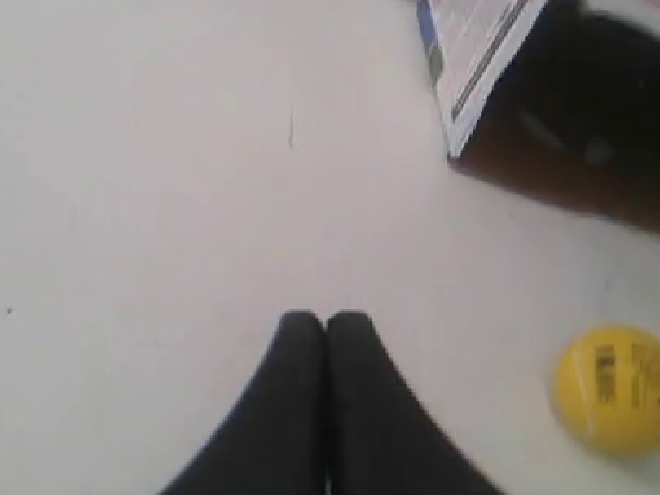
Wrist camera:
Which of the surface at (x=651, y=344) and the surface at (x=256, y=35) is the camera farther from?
the surface at (x=256, y=35)
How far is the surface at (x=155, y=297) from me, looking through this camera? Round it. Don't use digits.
thirty-three centimetres
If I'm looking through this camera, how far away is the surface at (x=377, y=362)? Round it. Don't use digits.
ten centimetres
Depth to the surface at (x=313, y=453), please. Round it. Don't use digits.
nine centimetres
